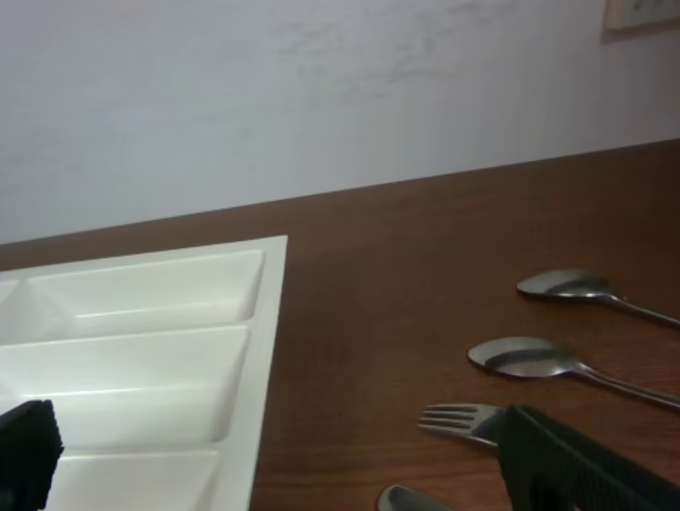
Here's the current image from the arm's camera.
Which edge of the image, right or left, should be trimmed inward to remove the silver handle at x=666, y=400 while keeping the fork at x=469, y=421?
right
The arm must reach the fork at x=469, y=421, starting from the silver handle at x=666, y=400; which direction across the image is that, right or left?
left
